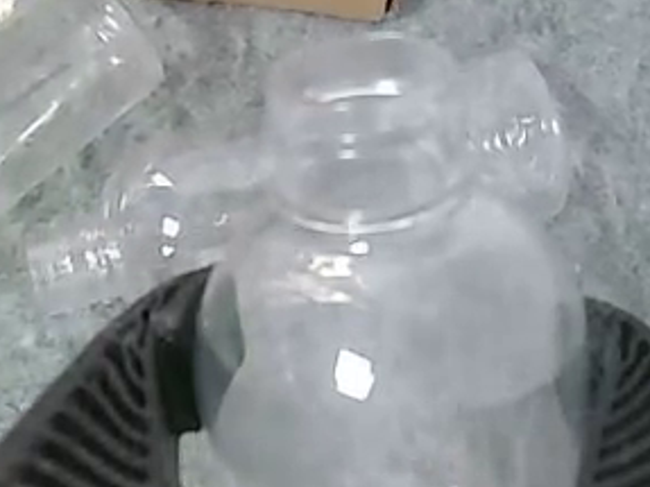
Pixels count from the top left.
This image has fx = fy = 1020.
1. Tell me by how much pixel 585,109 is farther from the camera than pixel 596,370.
14.3 cm
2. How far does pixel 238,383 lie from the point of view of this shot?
12.6 cm
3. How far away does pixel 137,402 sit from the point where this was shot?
11.3 cm
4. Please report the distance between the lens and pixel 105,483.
10.2 cm
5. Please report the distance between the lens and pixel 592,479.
10.0 cm
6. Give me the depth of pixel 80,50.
23.2 cm
